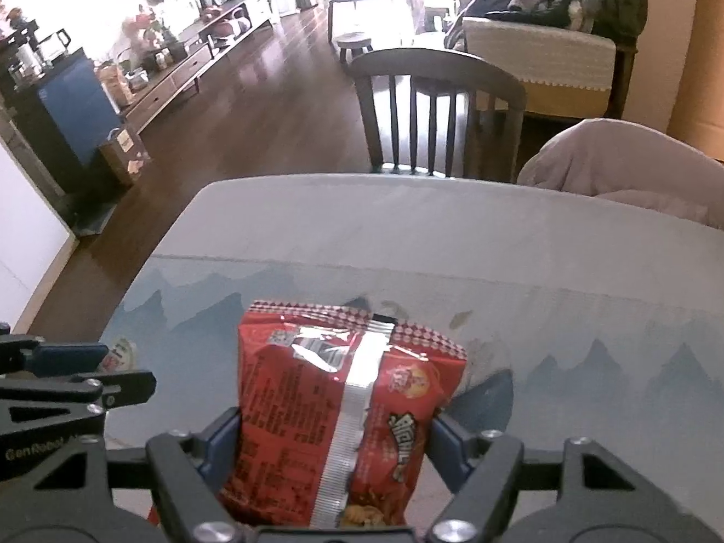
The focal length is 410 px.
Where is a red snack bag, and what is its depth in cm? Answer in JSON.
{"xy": [340, 390], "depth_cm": 11.4}
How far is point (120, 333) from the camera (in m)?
0.475
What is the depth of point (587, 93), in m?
1.326
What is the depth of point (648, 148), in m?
0.466
